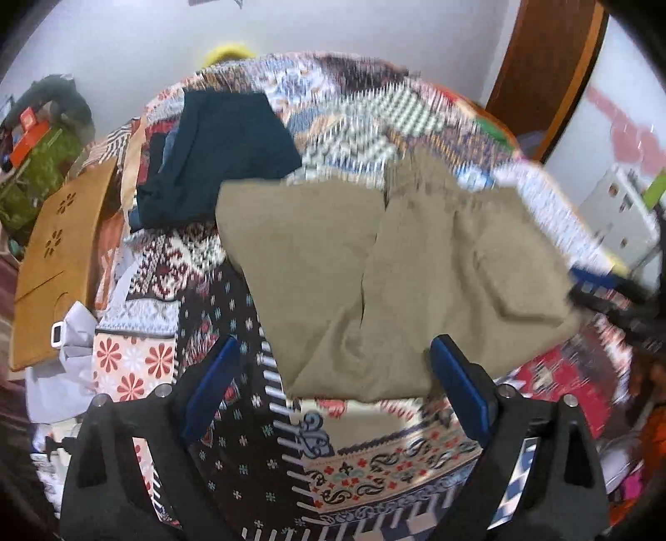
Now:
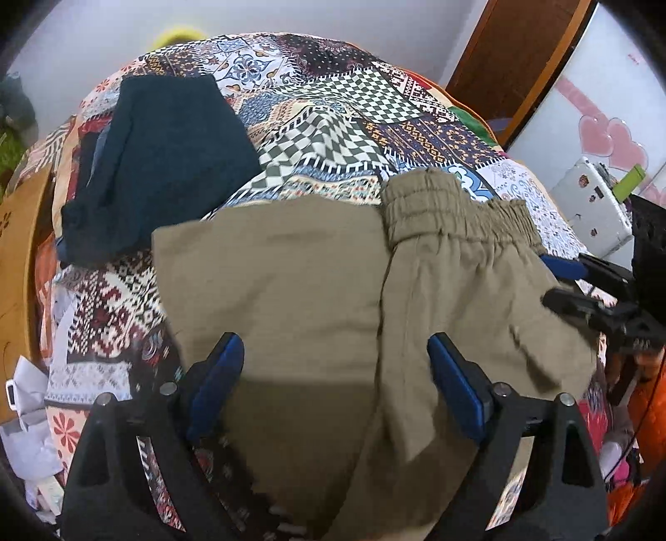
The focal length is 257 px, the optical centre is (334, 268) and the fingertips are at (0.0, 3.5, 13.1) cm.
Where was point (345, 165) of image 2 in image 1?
[366, 162]
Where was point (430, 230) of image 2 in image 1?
[411, 187]
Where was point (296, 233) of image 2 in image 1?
[320, 196]
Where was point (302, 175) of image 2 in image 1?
[331, 169]
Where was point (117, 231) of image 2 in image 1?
[185, 205]
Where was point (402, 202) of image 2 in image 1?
[394, 174]
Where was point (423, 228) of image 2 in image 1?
[407, 187]
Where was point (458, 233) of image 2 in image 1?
[436, 189]
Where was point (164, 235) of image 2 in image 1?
[229, 189]
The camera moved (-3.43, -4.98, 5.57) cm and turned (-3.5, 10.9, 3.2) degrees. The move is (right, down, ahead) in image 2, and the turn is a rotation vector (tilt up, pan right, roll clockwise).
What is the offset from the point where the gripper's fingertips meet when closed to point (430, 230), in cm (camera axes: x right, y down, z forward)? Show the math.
Same point in image 1: (411, 187)
Lens distortion: small
Corrected for the turn = (411, 187) rotated by (3.5, -10.9, -3.2) degrees = (356, 170)
Disparity in x = 356 - 430 = -74 px
Pixels from centre = 356 - 334 = 22 px
Depth = (focal length * move right - pixels from centre * move ahead) / disparity = (257 * (-3.43) - 22 * 5.57) / (-74) = (-881.51 - 122.54) / (-74) = -1004.05 / (-74) = 13.6 cm
Right of the camera ~ 5.3 cm
Down from the camera ~ -2.1 cm
Offset = (right, down, depth) - fingertips = (5.3, -2.1, 13.6) - (0.0, 3.5, 13.1) = (5.3, -5.6, 0.5) cm
If I closed now, would that point be between the fingertips? no
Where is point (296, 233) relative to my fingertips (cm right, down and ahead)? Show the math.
Same point in image 1: (320, 196)
Lens distortion: small
Corrected for the turn = (320, 196) rotated by (3.5, -10.9, -3.2) degrees = (264, 179)
Disparity in y = 179 - 233 = -54 px
Pixels from centre = 179 - 268 = -89 px
Depth = (focal length * move down - pixels from centre * move ahead) / disparity = (257 * (-4.98) - (-89) * 5.57) / (-54) = (-1279.86 - (-495.73)) / (-54) = -784.13 / (-54) = 14.5 cm
Right of the camera = (x - centre x) * depth / focal length = (296 - 334) * 14.5 / 257 = -2.1 cm
Down from the camera = (y - centre y) * depth / focal length = (233 - 268) * 14.5 / 257 = -2.0 cm
Offset = (right, down, depth) - fingertips = (-2.1, -2.0, 14.5) - (0.0, 3.5, 13.1) = (-2.1, -5.5, 1.4) cm
If I closed now, would that point be between the fingertips? no
